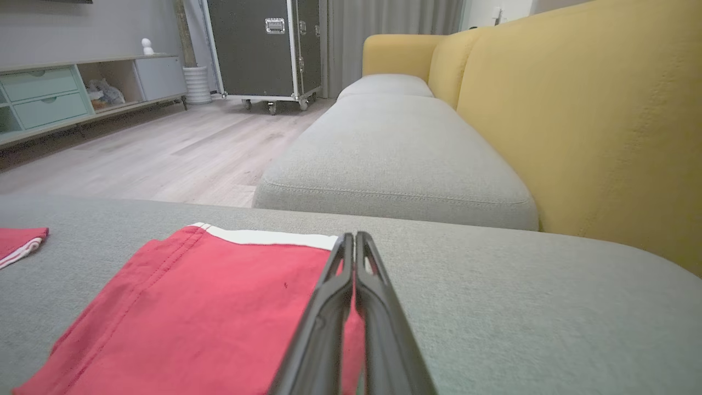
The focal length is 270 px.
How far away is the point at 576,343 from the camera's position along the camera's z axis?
18.9 centimetres

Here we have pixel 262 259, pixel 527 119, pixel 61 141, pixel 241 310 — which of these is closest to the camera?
pixel 241 310

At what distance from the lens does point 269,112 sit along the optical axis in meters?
2.542

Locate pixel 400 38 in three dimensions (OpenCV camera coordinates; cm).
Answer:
(42.1, -154.5, 228.3)

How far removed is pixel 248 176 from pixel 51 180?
0.986m

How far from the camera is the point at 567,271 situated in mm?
265

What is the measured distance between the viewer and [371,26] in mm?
2938

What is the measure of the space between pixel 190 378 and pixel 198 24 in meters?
3.881

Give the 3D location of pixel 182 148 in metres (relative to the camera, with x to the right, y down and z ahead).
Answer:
(-1.059, -0.445, 1.680)

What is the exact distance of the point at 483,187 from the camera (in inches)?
19.32

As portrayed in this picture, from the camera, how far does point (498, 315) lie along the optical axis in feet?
0.686

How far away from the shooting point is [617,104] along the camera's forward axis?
37.0cm

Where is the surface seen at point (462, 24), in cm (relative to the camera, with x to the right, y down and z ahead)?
(113.6, -198.6, 270.1)

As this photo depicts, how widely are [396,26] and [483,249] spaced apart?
339.2 cm

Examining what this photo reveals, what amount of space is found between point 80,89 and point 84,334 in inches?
94.44

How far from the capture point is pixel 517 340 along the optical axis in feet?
0.624

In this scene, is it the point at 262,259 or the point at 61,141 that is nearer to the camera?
the point at 262,259

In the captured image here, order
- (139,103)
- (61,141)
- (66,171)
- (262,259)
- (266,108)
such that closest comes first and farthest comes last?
(262,259) → (66,171) → (61,141) → (139,103) → (266,108)

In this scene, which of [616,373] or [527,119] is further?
[527,119]

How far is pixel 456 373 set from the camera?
16.8 cm

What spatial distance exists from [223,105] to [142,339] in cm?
323.1

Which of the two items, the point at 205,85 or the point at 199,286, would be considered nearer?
the point at 199,286

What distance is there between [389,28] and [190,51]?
2117mm
